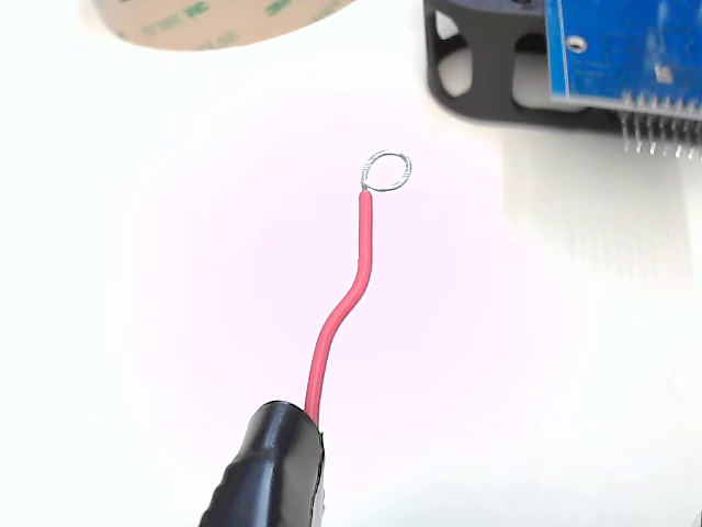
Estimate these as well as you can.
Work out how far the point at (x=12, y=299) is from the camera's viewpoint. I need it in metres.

0.339 metres

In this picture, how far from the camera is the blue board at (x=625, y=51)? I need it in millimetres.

279 millimetres

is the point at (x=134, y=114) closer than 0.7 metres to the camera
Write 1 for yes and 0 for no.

1

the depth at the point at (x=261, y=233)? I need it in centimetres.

34.4 centimetres

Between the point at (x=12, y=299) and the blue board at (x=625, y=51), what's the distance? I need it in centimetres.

30.8 centimetres

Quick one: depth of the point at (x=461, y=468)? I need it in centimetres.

27.8 centimetres

